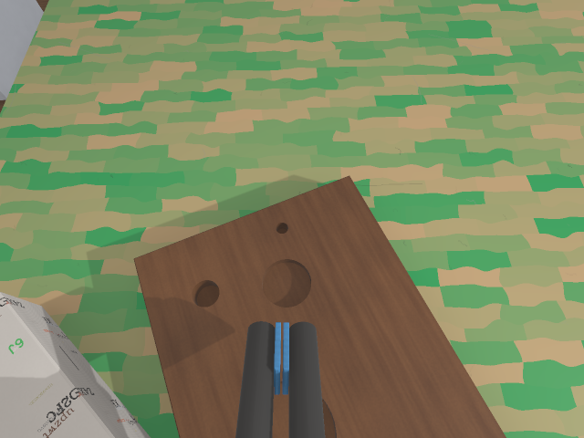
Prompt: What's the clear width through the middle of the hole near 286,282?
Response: 2 centimeters

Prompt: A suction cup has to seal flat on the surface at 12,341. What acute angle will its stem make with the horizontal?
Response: 90 deg

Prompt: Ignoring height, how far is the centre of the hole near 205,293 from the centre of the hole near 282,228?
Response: 5 centimeters

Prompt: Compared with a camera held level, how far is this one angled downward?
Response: 64 deg

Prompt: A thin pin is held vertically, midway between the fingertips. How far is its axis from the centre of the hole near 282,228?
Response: 5 centimeters

